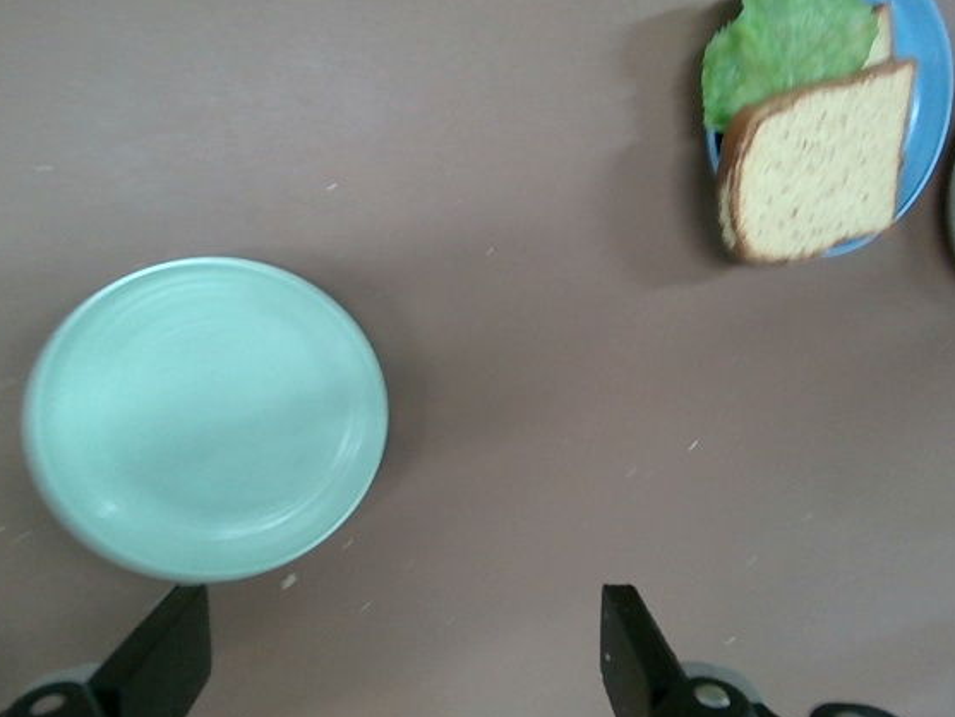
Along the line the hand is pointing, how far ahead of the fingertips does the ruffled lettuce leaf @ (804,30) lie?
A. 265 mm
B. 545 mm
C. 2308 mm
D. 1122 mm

A. 265 mm

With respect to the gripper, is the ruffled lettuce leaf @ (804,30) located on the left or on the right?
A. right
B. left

A. right

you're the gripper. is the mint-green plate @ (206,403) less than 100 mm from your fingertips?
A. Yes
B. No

B. No

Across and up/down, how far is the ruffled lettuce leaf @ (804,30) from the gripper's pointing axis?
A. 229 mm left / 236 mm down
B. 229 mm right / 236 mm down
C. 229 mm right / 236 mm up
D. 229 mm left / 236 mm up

C. 229 mm right / 236 mm up

